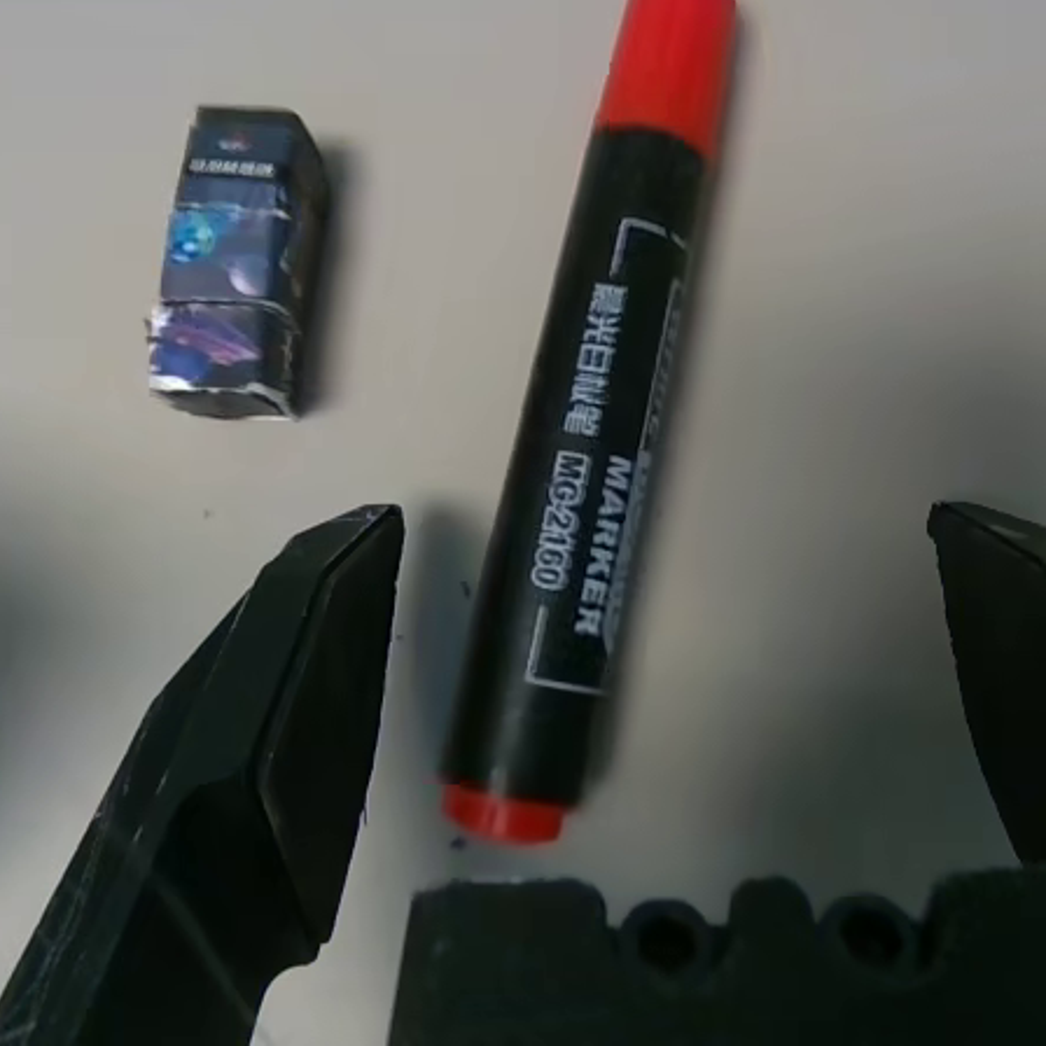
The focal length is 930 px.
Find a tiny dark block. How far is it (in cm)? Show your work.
Location: (232, 262)
Edge pixels: (216, 415), (262, 111)
Span in pixels = sqrt((262 - 216)**2 + (415 - 111)**2) = 307 px
Physical span ~ 4.5 cm
Distance = focal length * physical span / span in pixels = 930 * 4.5 / 307 = 13.6 cm
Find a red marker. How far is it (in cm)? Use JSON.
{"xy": [584, 395], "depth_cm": 12.2}
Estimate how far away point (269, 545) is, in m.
0.14
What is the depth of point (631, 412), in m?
0.12
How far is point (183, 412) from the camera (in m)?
0.14
